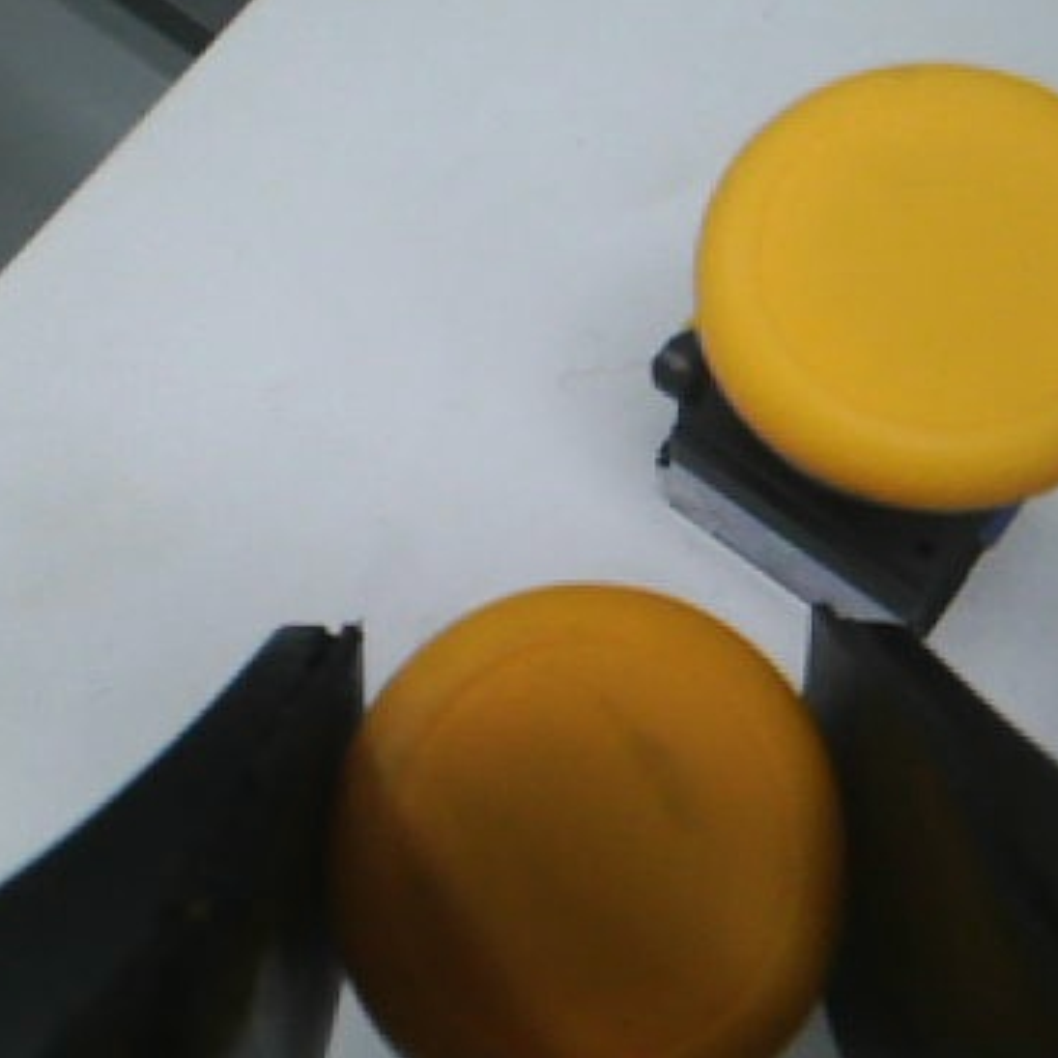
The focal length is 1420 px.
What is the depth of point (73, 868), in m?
0.081
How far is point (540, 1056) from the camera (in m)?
0.097
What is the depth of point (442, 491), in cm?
18.7
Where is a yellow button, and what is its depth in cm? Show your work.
Location: (940, 268)
Edges: (939, 65), (939, 508)
Apparent span = 508 − 65 = 443 px
Actual span ≈ 3.7 cm
Depth = focal length × actual span / apparent span = 1420 × 3.7 / 443 = 11.9 cm
